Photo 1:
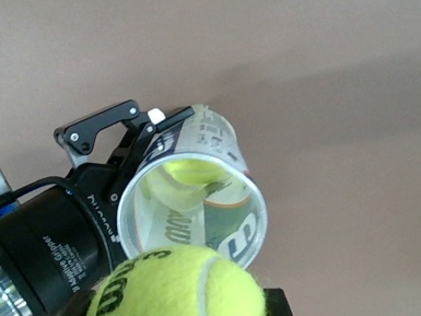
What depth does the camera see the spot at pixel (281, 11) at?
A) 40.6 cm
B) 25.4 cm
A)
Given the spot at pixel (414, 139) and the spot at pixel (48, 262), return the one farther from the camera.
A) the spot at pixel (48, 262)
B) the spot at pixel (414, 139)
B)
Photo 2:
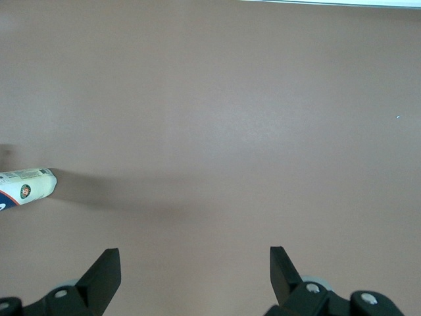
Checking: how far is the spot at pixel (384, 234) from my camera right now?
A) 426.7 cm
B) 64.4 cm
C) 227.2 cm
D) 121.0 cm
B)
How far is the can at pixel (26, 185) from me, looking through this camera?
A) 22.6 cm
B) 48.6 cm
B)
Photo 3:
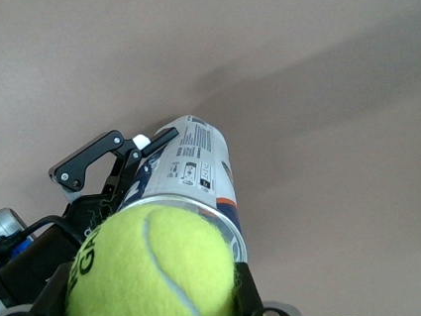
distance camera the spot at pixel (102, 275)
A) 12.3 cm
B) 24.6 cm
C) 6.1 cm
A)
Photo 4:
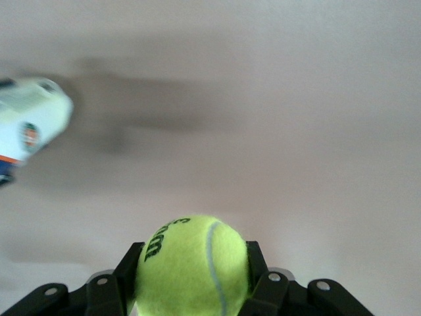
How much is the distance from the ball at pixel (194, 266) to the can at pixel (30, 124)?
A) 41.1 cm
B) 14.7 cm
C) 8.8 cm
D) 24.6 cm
D)
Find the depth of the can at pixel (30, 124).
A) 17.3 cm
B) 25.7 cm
B)
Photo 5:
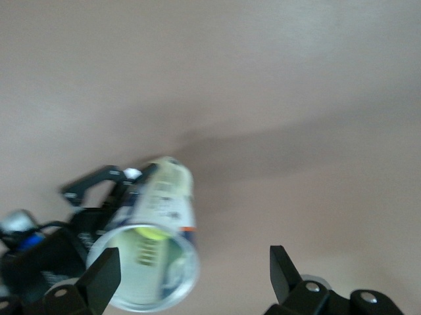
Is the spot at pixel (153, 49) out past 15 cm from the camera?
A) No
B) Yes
B)
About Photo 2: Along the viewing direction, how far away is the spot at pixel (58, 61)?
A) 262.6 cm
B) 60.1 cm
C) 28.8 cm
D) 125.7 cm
B)
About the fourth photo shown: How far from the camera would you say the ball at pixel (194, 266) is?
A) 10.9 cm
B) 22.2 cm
A)
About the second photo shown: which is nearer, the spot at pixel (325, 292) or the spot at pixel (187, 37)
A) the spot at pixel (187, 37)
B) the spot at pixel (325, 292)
B)
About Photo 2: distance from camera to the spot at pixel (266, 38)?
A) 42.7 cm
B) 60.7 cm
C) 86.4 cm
B)
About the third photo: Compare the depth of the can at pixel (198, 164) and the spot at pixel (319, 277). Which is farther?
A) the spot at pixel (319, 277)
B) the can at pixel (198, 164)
A)
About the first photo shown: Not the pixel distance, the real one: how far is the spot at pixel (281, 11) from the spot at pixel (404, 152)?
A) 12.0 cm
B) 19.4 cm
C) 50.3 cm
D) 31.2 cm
B)
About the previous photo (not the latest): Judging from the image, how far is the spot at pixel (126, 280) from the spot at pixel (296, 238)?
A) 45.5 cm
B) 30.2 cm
A)
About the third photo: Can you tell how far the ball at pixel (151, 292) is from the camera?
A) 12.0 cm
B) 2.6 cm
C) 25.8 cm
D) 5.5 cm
A)
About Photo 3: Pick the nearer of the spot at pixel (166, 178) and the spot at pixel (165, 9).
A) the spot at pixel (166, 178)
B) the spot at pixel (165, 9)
A)
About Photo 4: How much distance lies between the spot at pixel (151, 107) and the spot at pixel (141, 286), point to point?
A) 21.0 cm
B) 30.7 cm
B)
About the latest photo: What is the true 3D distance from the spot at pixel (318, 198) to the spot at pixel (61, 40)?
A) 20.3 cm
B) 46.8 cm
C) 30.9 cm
B)
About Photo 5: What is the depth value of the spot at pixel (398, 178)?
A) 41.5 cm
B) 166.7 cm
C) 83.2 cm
A)
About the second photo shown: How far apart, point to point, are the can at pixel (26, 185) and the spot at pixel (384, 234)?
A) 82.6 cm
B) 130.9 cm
A)
